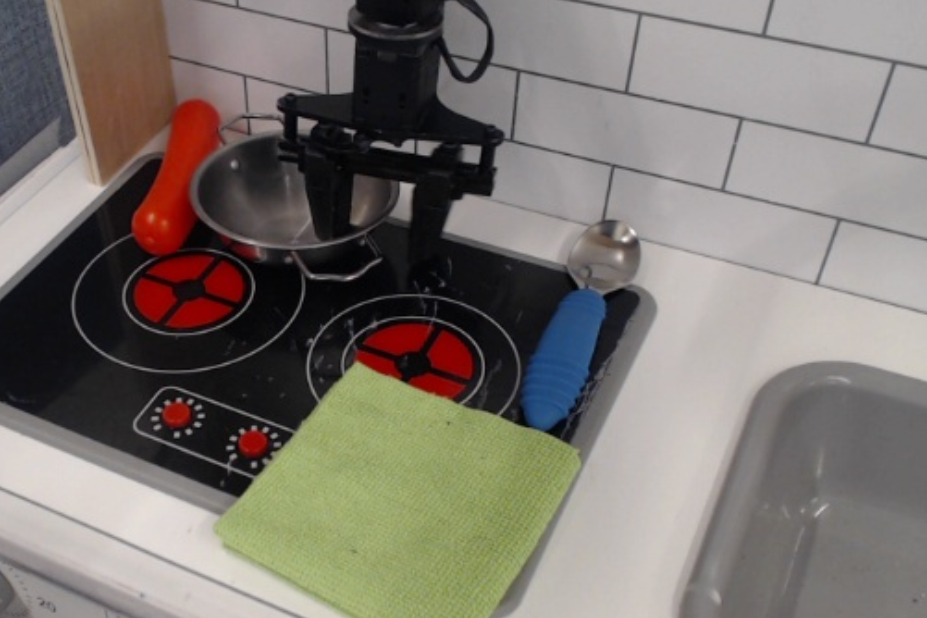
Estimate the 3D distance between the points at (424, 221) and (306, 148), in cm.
6.2
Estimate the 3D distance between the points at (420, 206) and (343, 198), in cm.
4.7
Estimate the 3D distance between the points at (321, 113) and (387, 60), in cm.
4.3
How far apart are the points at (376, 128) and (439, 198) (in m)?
0.042
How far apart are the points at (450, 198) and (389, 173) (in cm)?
3.1
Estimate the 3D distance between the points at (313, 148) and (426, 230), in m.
0.063
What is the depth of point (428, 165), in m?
0.500
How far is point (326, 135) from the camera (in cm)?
50.5
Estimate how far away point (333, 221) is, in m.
0.524
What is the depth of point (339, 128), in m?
0.517
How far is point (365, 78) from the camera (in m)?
0.476
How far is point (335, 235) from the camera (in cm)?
53.4
